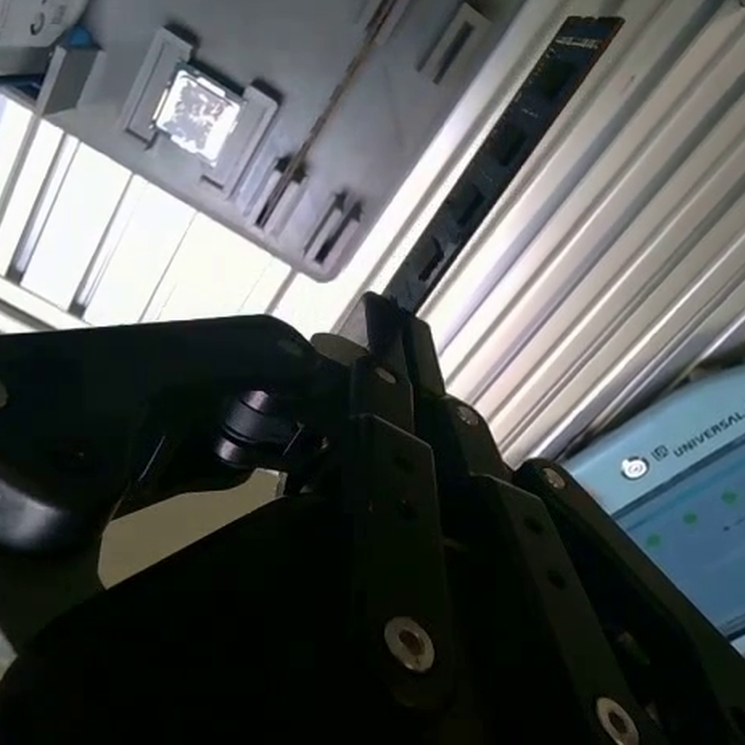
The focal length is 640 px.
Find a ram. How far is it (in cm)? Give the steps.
Location: (496, 166)
Endpoints: (398, 298), (597, 18)
Apparent size = sqrt((597 - 398)^2 + (298 - 18)^2) = 344 px
Real size ≈ 7.7 cm
Distance from the camera = focal length * real size / apparent size = 640 * 7.7 / 344 = 14.3 cm
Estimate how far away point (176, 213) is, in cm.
35.6
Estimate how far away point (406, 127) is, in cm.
32.7
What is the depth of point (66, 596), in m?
0.065
